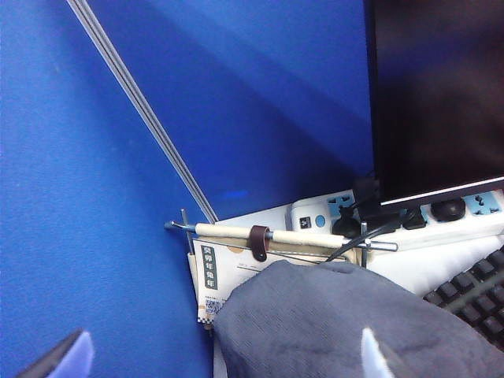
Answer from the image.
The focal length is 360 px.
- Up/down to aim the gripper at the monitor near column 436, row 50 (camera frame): up
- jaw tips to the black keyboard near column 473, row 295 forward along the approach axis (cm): 21.5
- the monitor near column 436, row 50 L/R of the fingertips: right
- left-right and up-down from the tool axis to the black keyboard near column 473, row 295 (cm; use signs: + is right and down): (23.4, 20.2)
